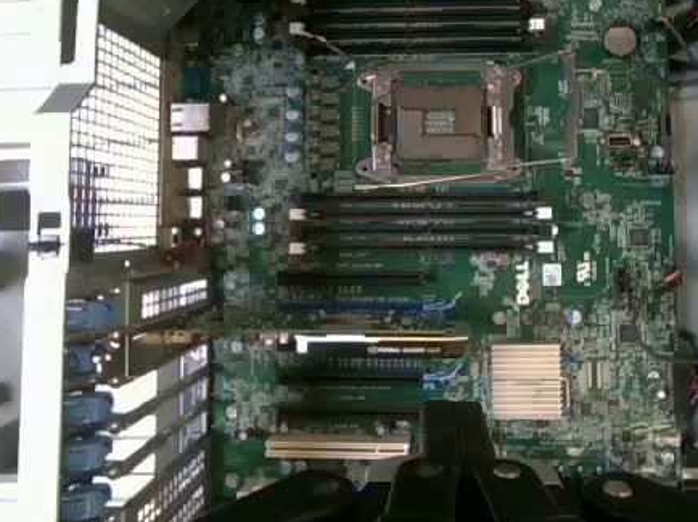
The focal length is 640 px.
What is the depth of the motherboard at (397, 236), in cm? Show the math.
Real size ~ 28.7 cm
Opposite edges: (206, 243), (672, 226)
Size in pixels = sqrt((672 - 206)**2 + (243 - 226)**2) = 466 px
Distance from the camera = focal length * real size / size in pixels = 640 * 28.7 / 466 = 39.4 cm
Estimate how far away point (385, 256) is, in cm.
39.1
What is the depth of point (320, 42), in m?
0.40
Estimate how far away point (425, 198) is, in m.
0.39
